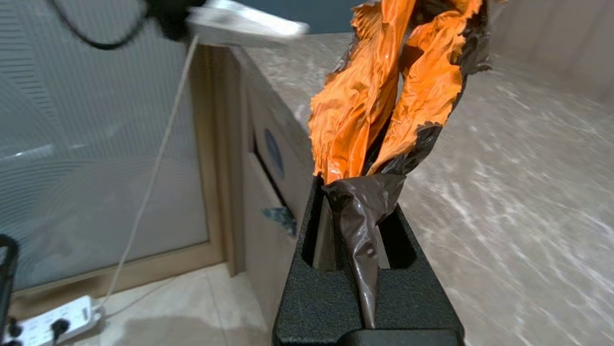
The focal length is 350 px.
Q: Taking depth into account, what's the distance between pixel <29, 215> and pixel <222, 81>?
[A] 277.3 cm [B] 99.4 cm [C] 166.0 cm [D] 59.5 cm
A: [D] 59.5 cm
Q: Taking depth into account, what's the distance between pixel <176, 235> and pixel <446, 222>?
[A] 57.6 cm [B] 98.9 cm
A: [B] 98.9 cm
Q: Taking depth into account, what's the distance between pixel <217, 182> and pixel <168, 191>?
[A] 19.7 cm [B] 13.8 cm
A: [B] 13.8 cm
